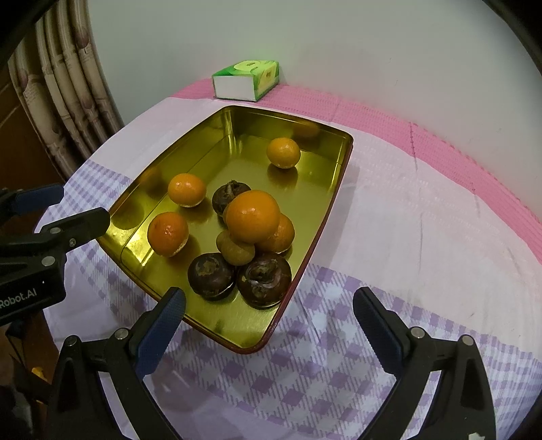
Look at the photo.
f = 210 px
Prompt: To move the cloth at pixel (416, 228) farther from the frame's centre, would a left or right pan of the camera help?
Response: left

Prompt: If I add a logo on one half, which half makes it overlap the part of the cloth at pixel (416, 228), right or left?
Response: right

